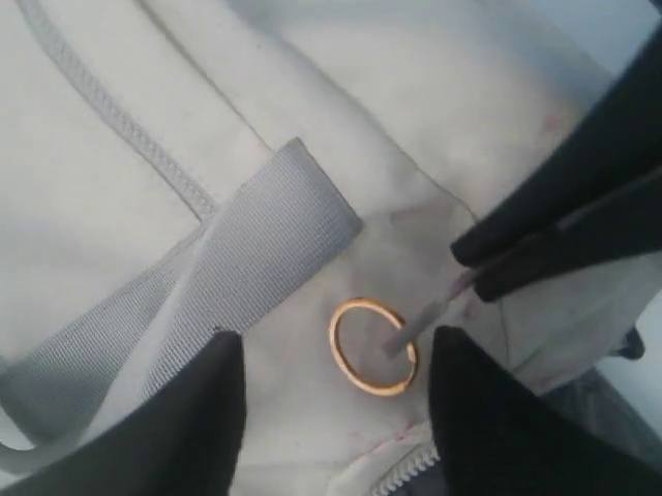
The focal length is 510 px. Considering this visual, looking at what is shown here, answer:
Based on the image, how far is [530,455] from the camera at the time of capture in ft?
0.23

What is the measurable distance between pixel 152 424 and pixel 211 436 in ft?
0.05

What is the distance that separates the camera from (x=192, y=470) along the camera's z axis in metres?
0.08

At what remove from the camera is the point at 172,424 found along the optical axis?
7.7 cm

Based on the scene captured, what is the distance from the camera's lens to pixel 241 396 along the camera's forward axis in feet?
0.36

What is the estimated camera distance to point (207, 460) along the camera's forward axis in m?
0.09

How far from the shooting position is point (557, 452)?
0.229 feet

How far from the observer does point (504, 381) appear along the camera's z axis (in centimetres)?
9.1

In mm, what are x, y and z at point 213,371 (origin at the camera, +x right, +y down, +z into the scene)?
(-21, 27, 94)

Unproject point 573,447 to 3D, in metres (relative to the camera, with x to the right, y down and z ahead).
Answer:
(0.034, 0.031, 0.071)

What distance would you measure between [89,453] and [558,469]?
0.06 m

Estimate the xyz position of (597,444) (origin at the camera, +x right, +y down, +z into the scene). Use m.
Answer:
(0.037, 0.031, 0.072)

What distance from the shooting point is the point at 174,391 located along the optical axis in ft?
0.29

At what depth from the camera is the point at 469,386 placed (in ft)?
0.30
